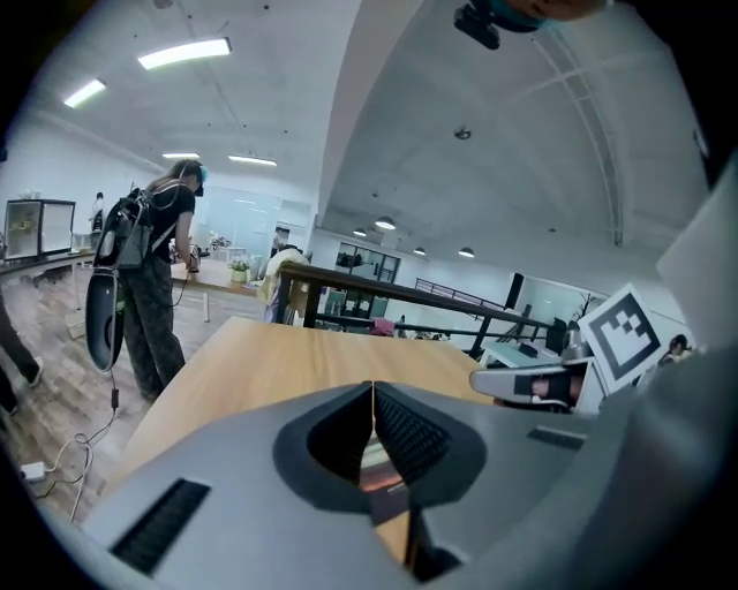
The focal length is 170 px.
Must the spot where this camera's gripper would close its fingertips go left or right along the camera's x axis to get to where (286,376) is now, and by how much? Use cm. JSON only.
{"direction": "left", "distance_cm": 22.7}

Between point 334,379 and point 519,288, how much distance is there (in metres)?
6.674

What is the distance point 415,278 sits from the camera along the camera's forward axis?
22.893 ft

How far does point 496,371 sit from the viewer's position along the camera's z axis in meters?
0.135

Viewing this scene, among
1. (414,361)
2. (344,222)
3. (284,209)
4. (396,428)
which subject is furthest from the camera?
(344,222)

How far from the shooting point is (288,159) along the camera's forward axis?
353.5cm

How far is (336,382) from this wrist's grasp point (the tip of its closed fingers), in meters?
0.410

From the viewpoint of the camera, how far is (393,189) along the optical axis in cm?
413.4

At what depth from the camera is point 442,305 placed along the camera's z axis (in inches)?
41.81

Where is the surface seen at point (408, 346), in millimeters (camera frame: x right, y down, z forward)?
(206, 255, 836)

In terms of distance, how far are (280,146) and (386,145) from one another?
2.531m

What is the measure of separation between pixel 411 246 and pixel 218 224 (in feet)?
21.962

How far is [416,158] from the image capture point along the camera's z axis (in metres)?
2.792

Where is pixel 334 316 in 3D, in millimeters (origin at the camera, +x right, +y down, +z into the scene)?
(-172, 111, 900)

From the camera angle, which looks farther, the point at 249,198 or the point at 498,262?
the point at 498,262

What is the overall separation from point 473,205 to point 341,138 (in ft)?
12.728

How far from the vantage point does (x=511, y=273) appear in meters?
4.645

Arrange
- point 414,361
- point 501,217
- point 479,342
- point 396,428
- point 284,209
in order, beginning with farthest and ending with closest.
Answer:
point 284,209
point 501,217
point 479,342
point 414,361
point 396,428

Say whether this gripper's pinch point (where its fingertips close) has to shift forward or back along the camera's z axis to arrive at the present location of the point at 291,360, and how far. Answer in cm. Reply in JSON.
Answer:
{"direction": "forward", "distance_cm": 38.4}

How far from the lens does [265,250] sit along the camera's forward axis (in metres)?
4.311

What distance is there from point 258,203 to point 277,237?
1122mm

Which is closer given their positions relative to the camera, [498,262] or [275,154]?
[275,154]

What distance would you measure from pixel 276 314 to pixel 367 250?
20.715 feet

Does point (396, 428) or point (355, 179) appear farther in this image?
point (355, 179)

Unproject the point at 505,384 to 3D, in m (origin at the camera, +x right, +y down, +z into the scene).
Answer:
(0.126, 0.081, 0.123)

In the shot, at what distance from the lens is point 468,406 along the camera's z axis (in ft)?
0.207

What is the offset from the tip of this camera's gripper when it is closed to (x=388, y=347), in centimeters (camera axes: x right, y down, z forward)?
(8.5, 18.5, 65.9)
